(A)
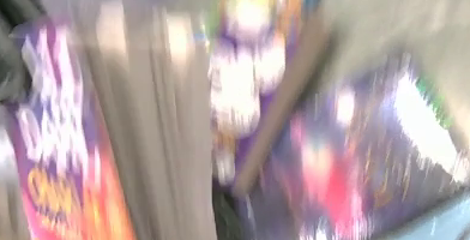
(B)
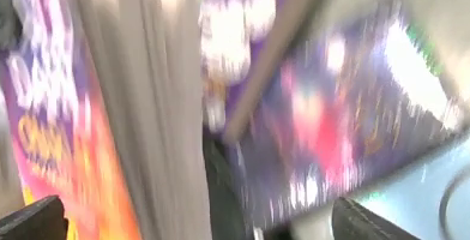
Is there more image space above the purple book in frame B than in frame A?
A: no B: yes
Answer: A
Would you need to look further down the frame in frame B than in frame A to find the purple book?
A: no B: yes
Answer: A
